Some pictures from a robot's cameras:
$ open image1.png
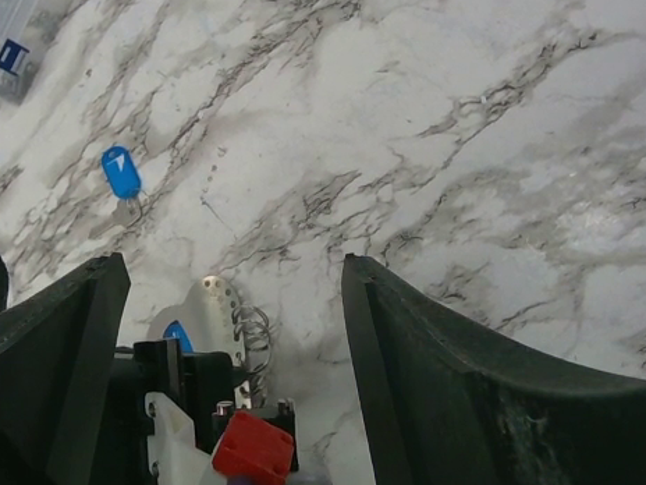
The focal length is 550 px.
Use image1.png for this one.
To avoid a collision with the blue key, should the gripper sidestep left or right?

Right

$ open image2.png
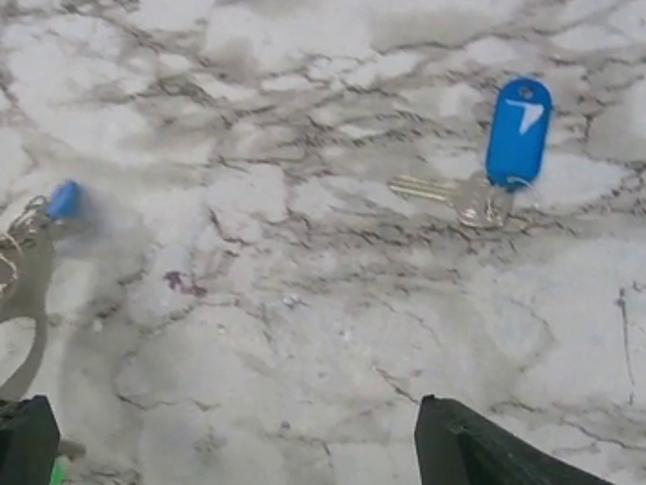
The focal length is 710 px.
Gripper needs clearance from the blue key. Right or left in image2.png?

Left

